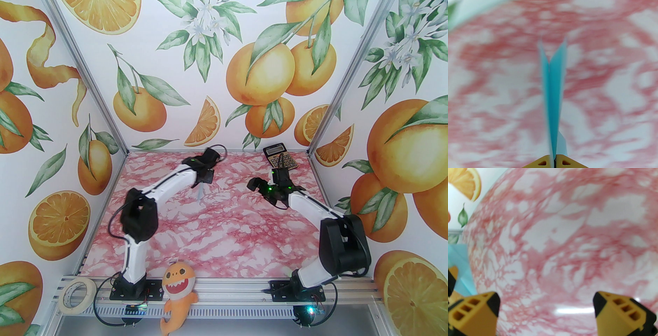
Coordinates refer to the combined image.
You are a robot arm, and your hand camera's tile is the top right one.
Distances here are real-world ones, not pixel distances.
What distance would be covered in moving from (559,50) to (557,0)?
0.117m

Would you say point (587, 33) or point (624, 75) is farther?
point (587, 33)

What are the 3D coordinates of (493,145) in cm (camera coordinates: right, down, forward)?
(-11.1, 11.4, 22.9)

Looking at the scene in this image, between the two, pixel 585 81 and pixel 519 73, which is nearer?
pixel 585 81

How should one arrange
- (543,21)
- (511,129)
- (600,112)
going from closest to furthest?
(600,112)
(511,129)
(543,21)

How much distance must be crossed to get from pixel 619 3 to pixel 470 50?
1.100 feet

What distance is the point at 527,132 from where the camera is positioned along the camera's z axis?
8.74 inches

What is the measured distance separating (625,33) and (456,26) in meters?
0.428

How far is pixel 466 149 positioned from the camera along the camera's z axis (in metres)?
0.238

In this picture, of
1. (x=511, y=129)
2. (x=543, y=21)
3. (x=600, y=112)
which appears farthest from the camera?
(x=543, y=21)

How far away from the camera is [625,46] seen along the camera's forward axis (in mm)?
215

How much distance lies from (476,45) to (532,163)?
0.288 metres

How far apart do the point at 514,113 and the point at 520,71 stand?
0.073m

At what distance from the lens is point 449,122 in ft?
0.846

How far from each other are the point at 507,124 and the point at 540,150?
0.071m

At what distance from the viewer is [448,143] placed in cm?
25.1

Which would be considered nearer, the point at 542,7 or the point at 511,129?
the point at 511,129

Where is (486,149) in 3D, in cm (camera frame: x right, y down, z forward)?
(-13.0, 12.4, 23.1)

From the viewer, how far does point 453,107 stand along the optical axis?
0.855 ft

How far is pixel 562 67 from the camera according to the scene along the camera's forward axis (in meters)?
0.227

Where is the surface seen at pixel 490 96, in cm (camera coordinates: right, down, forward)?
(-11.6, 2.2, 24.5)

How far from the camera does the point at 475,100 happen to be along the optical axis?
0.822ft

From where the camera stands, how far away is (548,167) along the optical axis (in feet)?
0.236
